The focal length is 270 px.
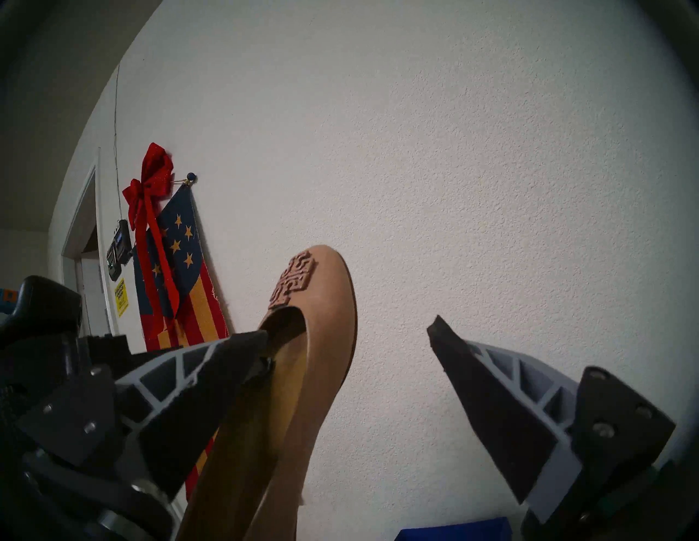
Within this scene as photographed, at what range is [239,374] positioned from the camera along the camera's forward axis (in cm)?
9.4

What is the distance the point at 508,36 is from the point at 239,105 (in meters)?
0.52

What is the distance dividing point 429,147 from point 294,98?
286 mm

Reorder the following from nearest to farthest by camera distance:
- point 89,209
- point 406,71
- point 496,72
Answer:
point 496,72, point 406,71, point 89,209

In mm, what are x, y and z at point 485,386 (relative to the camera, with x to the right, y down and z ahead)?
(42, 37, 75)

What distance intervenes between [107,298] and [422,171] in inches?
42.48

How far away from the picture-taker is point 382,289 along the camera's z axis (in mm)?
378

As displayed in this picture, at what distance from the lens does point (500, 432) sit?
0.07m

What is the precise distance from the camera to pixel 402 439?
13.84 inches

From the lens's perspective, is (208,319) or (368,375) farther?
(208,319)

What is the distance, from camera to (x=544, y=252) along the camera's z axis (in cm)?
28.7

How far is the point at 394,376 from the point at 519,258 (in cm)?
22.5

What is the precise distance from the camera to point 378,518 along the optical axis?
35.7 cm

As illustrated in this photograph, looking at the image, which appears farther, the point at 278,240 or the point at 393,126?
the point at 278,240

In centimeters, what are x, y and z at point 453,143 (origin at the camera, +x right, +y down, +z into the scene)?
(14.5, -16.4, 34.1)

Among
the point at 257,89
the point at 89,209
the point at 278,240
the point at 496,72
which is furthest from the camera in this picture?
the point at 89,209

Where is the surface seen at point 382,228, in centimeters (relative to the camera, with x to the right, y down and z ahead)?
(5.3, -5.3, 38.2)

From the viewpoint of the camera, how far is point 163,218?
654 mm

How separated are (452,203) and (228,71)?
624 mm

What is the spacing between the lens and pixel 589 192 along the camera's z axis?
0.867 feet

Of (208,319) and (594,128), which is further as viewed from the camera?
(208,319)

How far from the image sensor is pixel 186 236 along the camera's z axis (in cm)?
59.6

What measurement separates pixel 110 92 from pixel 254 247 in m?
1.51
